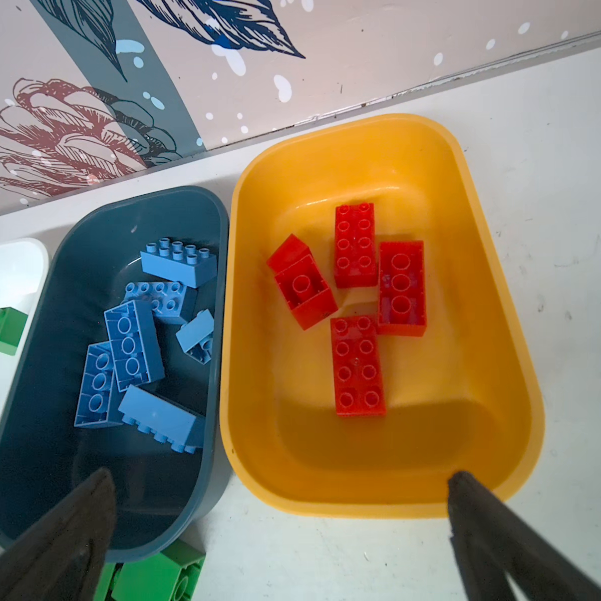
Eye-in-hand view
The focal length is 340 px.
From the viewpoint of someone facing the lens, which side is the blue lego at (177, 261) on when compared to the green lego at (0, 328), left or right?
Left
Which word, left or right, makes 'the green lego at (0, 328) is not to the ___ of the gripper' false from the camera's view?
Left
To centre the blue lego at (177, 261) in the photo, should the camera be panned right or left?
Left
